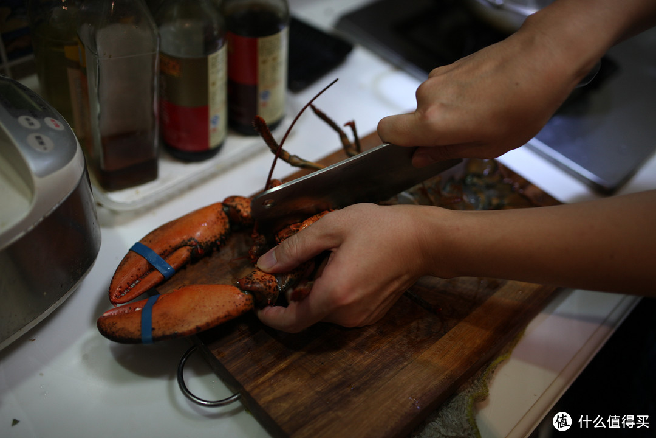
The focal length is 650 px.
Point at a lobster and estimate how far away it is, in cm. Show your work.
Pixel: (199, 245)
Opposite edges: (111, 339), (359, 142)
Apparent size = sqrt((359 - 111)^2 + (339 - 142)^2) = 317 px
Real size ≈ 25.6 cm
Distance from the camera = focal length * real size / apparent size = 650 * 25.6 / 317 = 52.5 cm
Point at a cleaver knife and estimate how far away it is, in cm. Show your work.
Pixel: (343, 187)
Opposite edges: (252, 212), (459, 159)
Apparent size = sqrt((459 - 252)^2 + (212 - 159)^2) = 214 px
Real size ≈ 18.1 cm
Distance from the camera = focal length * real size / apparent size = 650 * 18.1 / 214 = 55.0 cm
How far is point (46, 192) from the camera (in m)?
0.457
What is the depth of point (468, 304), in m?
0.580
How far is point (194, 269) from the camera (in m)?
0.568
